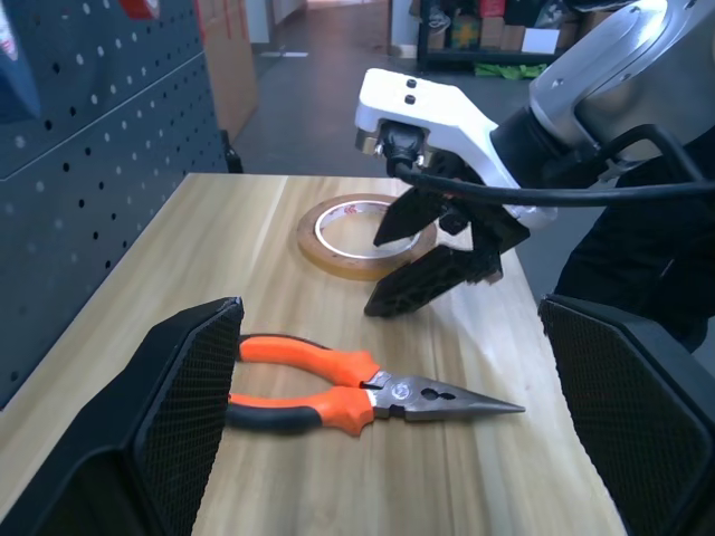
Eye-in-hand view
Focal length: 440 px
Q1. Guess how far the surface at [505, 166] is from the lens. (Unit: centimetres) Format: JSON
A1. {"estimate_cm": 20.2}

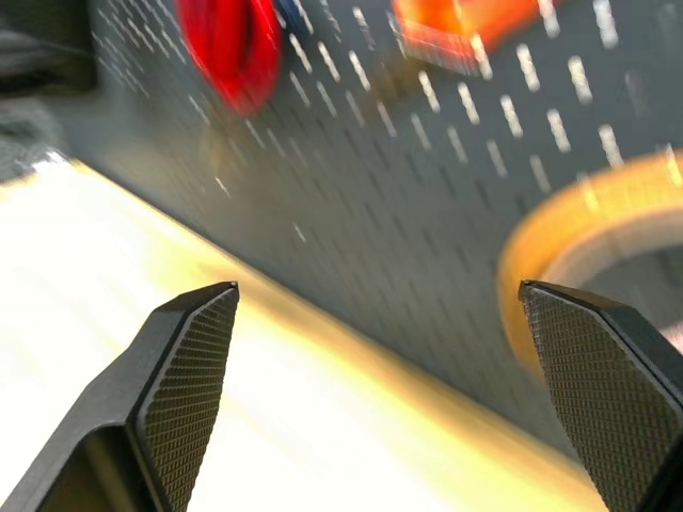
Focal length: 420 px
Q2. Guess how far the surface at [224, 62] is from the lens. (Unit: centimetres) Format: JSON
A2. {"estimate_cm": 25.5}

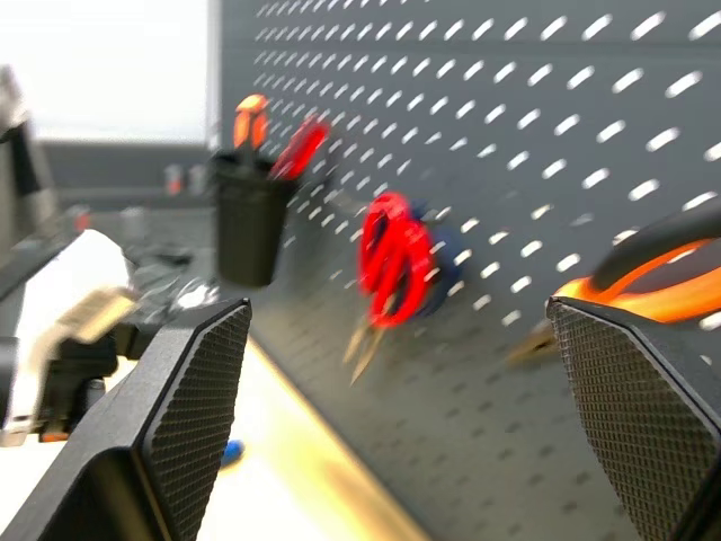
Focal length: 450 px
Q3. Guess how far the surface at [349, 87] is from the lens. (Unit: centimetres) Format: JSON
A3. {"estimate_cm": 35.8}

